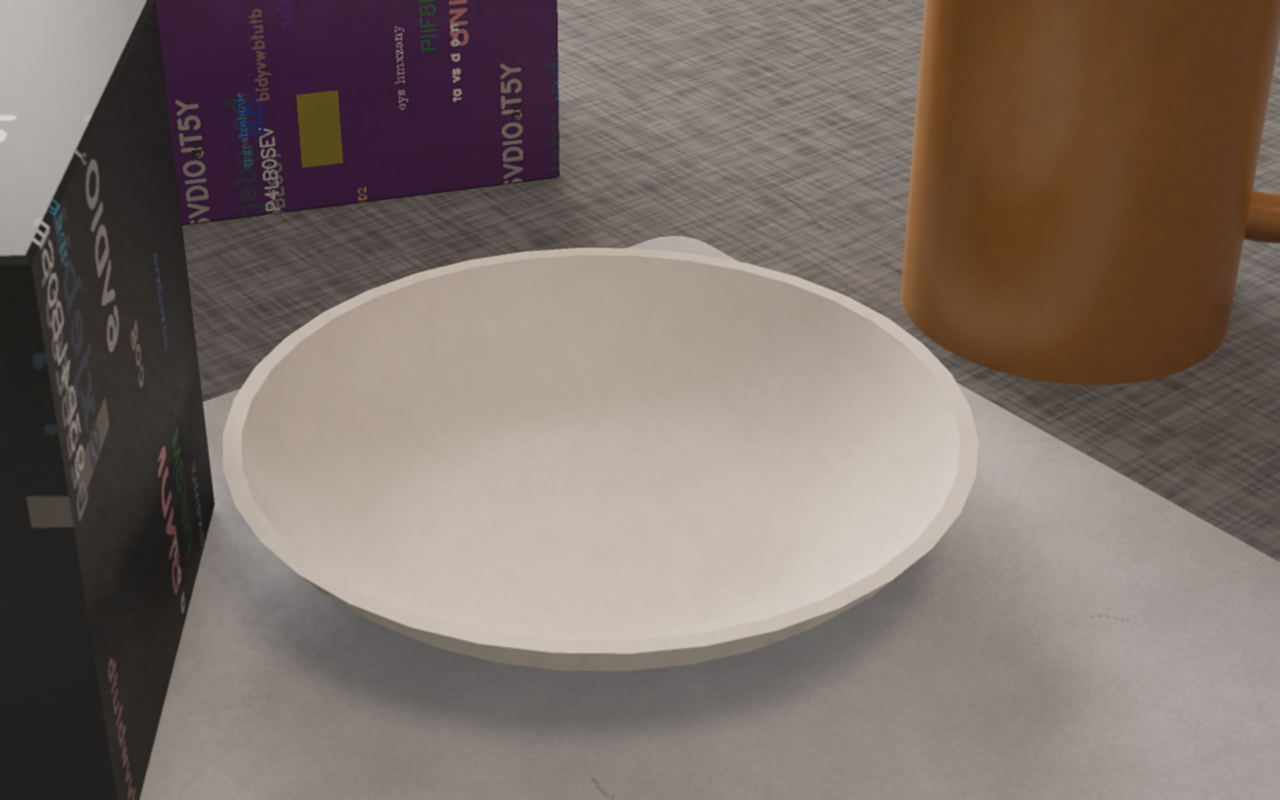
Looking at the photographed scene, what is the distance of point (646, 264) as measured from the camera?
398 millimetres

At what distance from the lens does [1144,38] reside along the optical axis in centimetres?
36.8

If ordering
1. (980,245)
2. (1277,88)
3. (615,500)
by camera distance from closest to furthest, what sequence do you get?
1. (615,500)
2. (980,245)
3. (1277,88)

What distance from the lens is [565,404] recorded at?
388 mm

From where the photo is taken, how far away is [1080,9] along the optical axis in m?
0.37

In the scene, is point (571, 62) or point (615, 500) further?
point (571, 62)

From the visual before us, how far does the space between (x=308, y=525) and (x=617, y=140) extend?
18.6cm

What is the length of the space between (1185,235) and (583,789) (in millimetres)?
165

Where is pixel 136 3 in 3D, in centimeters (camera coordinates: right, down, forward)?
(-7.5, -5.9, 31.4)

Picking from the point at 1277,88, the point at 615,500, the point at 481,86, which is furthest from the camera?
the point at 1277,88

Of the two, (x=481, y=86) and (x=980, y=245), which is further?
(x=481, y=86)

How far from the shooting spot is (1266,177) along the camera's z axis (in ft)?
1.59

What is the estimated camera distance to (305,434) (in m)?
0.36

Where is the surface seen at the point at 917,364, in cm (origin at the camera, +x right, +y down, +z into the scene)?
(4.8, -0.6, 36.6)

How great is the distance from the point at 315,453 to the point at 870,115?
0.677 ft

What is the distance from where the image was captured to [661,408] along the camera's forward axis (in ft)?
1.27

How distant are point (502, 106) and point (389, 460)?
12.5cm

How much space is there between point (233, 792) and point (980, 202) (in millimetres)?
180

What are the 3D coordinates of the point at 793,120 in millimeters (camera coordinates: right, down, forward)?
(37, -68, 511)

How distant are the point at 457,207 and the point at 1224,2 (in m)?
0.18

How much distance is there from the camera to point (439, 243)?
45.4 centimetres

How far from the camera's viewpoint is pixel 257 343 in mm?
416
